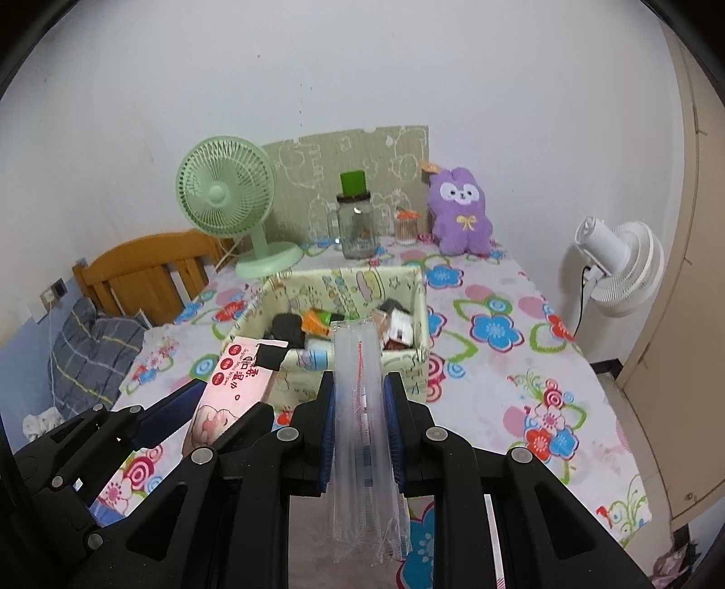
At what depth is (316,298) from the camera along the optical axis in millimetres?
369

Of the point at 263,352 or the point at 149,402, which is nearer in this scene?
the point at 263,352

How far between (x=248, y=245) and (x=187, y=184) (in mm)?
321

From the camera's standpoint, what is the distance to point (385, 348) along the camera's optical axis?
0.259m

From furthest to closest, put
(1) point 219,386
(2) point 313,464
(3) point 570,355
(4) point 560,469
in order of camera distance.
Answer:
(3) point 570,355, (4) point 560,469, (1) point 219,386, (2) point 313,464

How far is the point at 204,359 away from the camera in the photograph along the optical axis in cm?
38.0

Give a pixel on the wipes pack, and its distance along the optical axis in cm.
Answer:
(236,394), 13.1 cm

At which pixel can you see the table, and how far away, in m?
[521,363], 0.306 m

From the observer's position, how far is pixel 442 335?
36.9cm

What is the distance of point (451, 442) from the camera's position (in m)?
0.073

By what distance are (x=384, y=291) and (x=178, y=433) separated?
321 mm

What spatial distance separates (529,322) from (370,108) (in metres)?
0.562

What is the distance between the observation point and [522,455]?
0.064 meters

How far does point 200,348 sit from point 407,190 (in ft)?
1.878

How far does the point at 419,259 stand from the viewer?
0.568m

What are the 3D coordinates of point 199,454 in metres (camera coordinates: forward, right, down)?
(0.063, -0.047, 0.042)

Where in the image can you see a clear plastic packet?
(360, 408)

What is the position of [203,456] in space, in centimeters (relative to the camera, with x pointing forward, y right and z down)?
(6.3, -4.5, 4.2)

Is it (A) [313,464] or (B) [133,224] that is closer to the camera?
(A) [313,464]

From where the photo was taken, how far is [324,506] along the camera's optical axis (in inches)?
7.92
